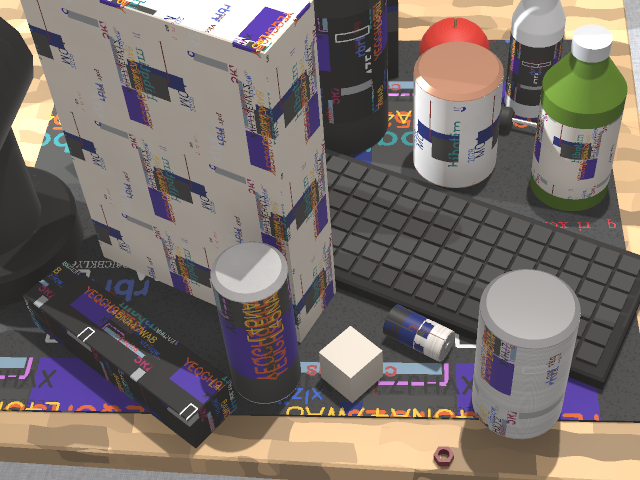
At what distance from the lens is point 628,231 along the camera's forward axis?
91.7cm

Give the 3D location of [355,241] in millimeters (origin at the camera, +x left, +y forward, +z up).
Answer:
(-29, 902, -1)

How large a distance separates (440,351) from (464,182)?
0.187 metres

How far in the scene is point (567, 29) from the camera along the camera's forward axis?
109.5cm

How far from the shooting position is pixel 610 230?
0.916m

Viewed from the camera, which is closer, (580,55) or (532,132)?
(580,55)

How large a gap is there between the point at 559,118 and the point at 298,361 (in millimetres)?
283

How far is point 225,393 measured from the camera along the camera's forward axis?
796 mm

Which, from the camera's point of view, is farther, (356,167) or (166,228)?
(356,167)

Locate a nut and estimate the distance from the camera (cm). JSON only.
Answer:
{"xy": [443, 451], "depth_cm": 78.7}

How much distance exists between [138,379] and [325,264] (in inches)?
6.61

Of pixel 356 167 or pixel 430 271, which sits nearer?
pixel 430 271

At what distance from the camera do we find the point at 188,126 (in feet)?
2.392

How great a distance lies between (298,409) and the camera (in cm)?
81.9

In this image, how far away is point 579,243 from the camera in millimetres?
886

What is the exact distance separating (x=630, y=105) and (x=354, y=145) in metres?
0.264

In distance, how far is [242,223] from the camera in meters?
0.779

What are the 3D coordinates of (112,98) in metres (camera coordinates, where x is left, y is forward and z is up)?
(0.144, 0.752, 0.098)
